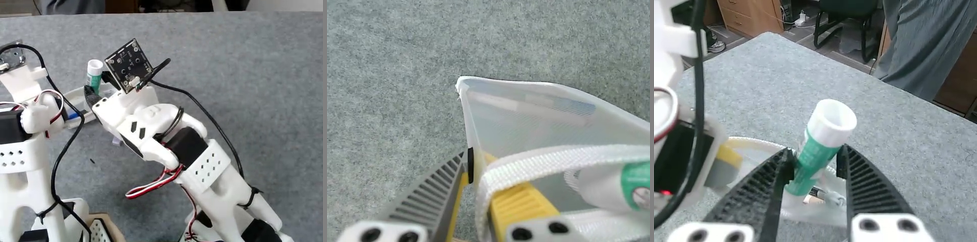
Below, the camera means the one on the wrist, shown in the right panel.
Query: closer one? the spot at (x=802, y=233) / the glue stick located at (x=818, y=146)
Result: the glue stick located at (x=818, y=146)
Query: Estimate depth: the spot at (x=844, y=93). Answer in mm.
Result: approximately 481mm
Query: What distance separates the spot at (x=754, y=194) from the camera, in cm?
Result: approximately 9cm
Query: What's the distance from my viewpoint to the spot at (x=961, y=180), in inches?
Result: approximately 14in
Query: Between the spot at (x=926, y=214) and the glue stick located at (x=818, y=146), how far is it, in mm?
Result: approximately 281mm
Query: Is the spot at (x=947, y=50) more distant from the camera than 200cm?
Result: no
